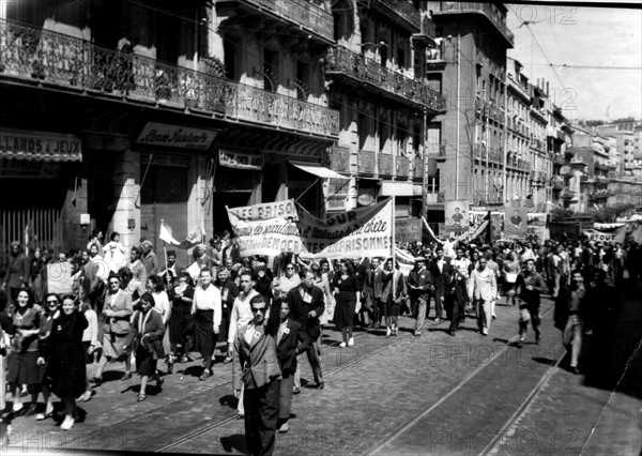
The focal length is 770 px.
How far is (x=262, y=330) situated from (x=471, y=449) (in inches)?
105

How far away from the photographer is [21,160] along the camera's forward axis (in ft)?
36.5

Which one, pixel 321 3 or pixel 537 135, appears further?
pixel 537 135

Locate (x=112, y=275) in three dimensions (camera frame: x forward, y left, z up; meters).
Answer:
(11.66, 3.15, -0.72)

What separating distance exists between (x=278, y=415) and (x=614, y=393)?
5590mm

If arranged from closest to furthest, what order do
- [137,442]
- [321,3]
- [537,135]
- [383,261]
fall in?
[137,442], [383,261], [321,3], [537,135]

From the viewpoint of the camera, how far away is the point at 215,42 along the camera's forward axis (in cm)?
2188

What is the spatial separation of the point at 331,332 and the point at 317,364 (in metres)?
5.79

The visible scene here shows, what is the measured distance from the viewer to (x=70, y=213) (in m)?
14.2

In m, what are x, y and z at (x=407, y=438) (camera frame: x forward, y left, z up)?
(8.77, -0.98, -2.40)

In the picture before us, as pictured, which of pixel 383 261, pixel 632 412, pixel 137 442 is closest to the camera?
pixel 137 442

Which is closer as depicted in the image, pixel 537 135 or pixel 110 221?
pixel 110 221

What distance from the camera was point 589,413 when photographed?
398 inches

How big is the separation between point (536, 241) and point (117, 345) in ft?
84.3

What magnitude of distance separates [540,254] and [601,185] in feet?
174

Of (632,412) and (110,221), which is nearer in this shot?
(632,412)

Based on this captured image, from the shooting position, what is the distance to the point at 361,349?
571 inches

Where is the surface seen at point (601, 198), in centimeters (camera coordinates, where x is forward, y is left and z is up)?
(7412, -2706, 283)

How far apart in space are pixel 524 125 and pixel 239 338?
51.3 m

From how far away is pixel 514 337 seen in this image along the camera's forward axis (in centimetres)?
1638

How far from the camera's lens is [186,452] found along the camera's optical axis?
322 inches

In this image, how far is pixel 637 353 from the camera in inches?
577

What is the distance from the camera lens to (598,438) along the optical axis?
903 centimetres
